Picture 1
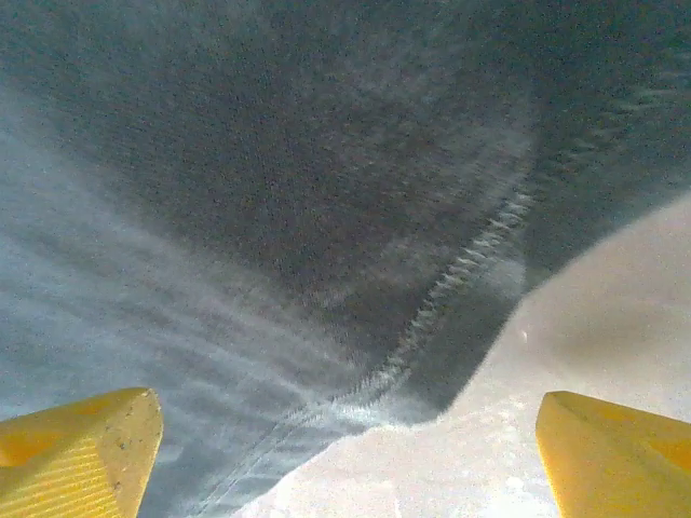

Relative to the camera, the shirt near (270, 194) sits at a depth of 73 mm.
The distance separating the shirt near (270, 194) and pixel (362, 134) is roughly 19 mm.
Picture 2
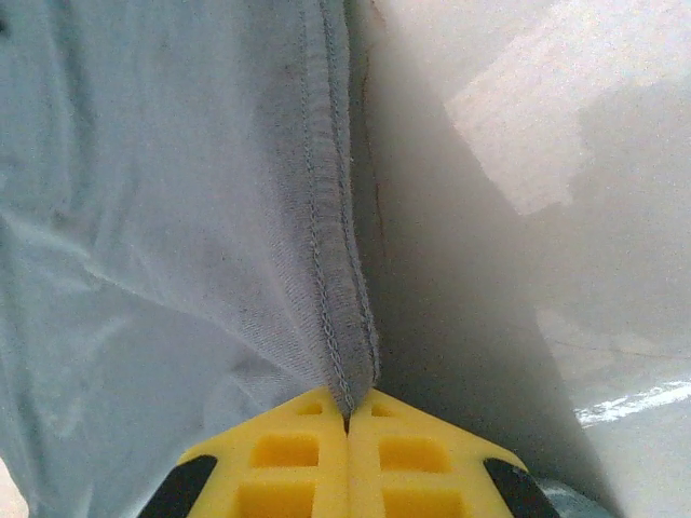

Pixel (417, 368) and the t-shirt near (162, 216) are 144 mm apart.
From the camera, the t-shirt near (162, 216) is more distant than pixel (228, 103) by 44 mm.
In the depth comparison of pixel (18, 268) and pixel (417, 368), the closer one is pixel (417, 368).
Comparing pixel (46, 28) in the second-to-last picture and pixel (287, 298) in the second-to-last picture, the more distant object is pixel (287, 298) in the second-to-last picture.
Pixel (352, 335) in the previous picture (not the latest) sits 87 mm from the camera.
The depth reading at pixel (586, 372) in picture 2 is 129 mm.
